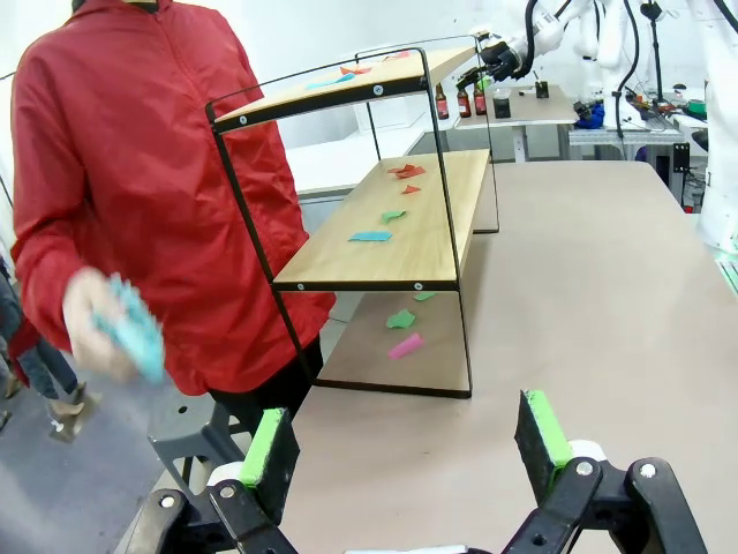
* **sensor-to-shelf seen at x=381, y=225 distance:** 49.8 cm
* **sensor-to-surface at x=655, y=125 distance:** 164.7 cm
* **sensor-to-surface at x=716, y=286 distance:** 48.4 cm
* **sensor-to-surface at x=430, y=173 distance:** 61.4 cm
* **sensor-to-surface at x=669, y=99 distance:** 187.3 cm
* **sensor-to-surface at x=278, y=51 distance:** 244.3 cm
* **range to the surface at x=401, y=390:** 48.2 cm
